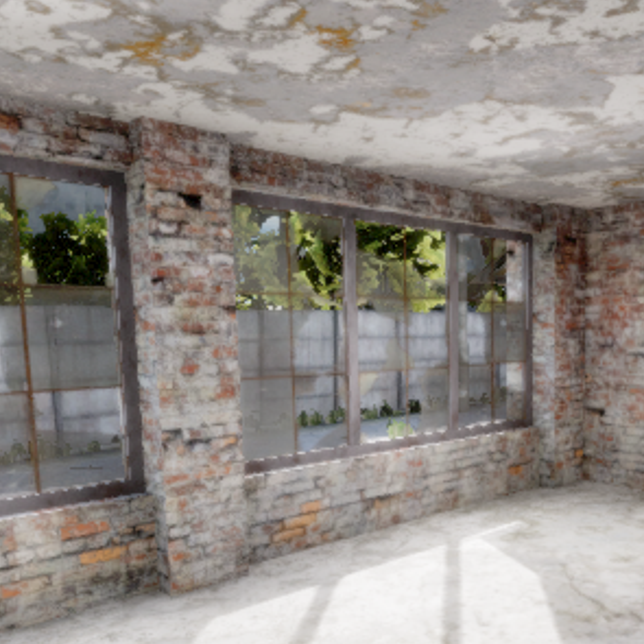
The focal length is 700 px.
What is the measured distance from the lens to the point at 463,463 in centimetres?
694

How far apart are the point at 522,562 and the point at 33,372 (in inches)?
645

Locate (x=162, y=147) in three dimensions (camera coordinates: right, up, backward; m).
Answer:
(-0.98, 1.10, -5.06)

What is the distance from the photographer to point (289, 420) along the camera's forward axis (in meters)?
22.0

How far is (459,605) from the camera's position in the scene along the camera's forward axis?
4.35m

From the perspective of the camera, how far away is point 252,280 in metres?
28.6

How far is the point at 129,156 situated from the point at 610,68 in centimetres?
311

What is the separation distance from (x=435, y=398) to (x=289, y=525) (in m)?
22.0

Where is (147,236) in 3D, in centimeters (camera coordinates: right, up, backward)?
(-108, 51, -499)

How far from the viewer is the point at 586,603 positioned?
13.8 ft

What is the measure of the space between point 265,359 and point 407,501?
1637 cm

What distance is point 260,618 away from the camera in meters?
4.41

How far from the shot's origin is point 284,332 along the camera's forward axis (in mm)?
23063

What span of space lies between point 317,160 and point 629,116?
98.7 inches

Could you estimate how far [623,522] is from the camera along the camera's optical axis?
599 cm

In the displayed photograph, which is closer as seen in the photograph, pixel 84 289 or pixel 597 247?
pixel 597 247

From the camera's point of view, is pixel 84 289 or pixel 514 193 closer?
pixel 514 193

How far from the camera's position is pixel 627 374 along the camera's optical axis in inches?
292

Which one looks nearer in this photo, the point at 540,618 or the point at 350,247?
the point at 540,618

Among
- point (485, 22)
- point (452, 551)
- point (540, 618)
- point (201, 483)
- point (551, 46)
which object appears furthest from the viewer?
point (452, 551)

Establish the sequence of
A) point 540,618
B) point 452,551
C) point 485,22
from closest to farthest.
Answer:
point 485,22
point 540,618
point 452,551

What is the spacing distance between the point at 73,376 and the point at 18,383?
1.23 meters

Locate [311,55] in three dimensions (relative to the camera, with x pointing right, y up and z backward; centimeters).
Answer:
(-1, 131, -382)
